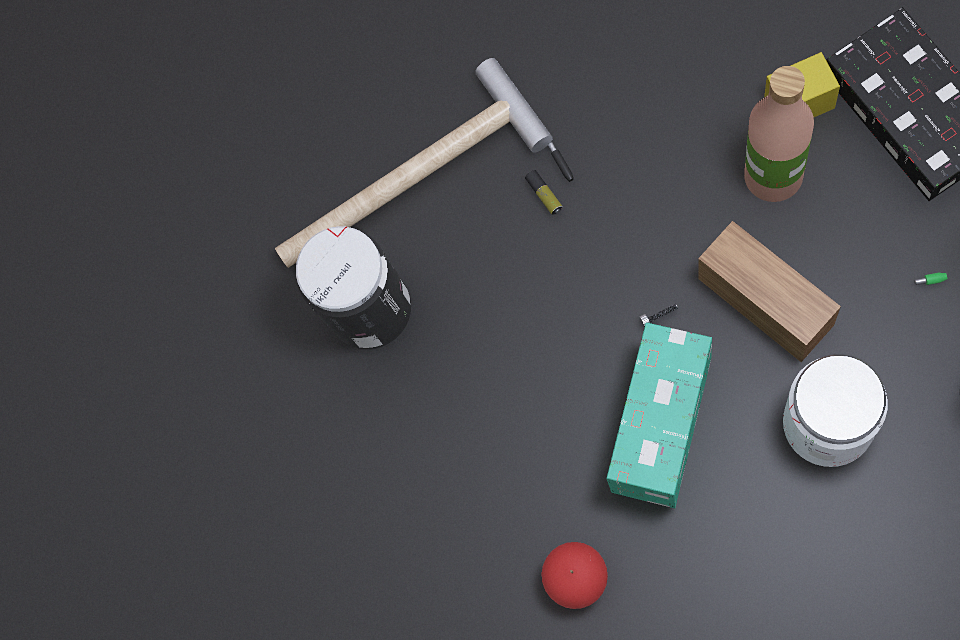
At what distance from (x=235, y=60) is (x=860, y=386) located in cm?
77.2

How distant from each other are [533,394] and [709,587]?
0.26 metres

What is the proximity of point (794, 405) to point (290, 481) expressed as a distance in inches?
20.24

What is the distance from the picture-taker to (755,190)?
4.952 ft

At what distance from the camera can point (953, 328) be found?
1.46m

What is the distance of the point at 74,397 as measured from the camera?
1.57 m

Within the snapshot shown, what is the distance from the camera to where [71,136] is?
1.65 metres

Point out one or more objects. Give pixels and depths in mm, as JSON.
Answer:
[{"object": "box", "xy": [660, 415], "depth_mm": 1387}, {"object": "jar", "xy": [834, 410], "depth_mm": 1336}]

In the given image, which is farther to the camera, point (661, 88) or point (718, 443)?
point (661, 88)

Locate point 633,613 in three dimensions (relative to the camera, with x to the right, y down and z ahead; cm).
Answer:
(14.8, 28.3, 143.1)

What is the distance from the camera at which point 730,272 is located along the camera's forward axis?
4.706 feet

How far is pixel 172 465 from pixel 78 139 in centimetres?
39.1

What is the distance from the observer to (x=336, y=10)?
1.65m

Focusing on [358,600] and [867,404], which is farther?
[358,600]

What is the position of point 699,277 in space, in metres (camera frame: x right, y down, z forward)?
(0.222, -0.043, 1.501)

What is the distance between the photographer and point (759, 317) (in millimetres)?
1452

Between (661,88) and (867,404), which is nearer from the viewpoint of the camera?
(867,404)

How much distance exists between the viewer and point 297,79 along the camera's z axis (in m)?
1.63
